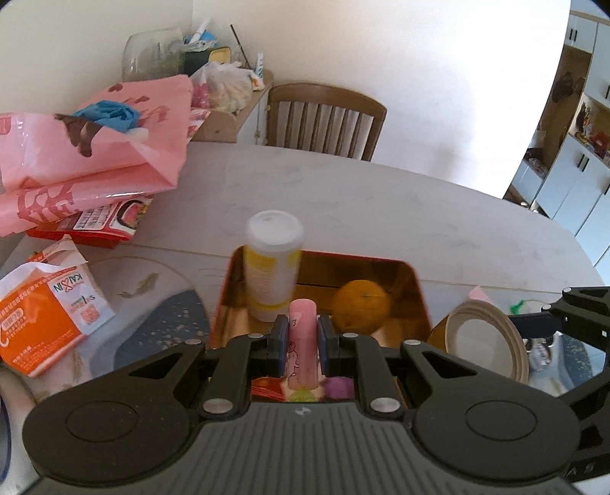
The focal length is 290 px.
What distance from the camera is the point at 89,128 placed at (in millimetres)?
189

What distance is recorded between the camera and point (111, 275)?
28.8 centimetres

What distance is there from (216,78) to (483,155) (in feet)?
4.055

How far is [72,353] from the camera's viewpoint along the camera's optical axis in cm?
21.0

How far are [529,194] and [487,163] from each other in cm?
165.7

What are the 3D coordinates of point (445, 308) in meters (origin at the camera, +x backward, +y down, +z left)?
(-0.323, 0.068, -0.180)

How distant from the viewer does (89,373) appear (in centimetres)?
20.2

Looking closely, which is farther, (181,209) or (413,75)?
(413,75)

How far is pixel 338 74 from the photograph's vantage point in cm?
94.6

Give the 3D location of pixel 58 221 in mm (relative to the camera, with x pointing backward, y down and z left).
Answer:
(-211, -33, 249)

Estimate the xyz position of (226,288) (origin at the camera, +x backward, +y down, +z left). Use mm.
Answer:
(-237, 29, 65)

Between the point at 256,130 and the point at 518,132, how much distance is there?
4.064 ft

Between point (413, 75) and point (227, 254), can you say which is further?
point (413, 75)

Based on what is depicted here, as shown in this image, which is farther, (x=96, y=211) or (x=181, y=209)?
(x=181, y=209)

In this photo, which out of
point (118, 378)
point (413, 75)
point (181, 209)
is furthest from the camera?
point (413, 75)

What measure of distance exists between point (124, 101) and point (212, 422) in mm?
515

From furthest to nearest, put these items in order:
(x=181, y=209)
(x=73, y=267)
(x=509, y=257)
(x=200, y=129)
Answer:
(x=200, y=129)
(x=509, y=257)
(x=181, y=209)
(x=73, y=267)

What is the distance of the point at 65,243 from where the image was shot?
0.686 ft

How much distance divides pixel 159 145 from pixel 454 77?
1.174 m

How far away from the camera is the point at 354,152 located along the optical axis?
1101 millimetres

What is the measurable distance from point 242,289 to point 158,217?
18.4cm

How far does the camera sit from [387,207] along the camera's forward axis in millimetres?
455

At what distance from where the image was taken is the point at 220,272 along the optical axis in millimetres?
319
